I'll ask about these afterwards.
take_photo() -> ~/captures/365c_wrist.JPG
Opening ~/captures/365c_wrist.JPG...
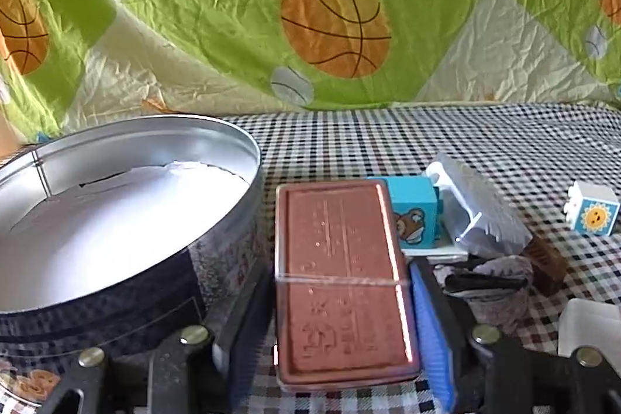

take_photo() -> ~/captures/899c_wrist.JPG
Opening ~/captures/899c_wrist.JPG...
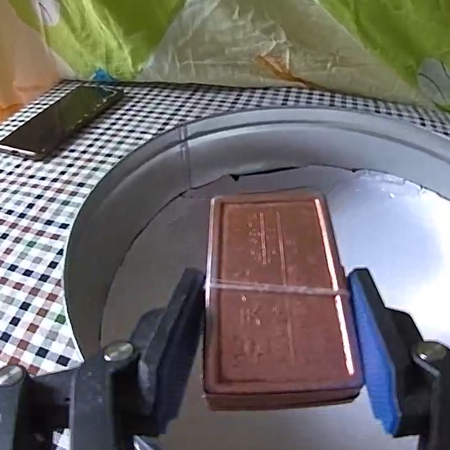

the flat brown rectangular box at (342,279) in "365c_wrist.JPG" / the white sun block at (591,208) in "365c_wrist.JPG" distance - 23.6 centimeters
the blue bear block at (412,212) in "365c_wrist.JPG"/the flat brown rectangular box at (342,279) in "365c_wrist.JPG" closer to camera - the flat brown rectangular box
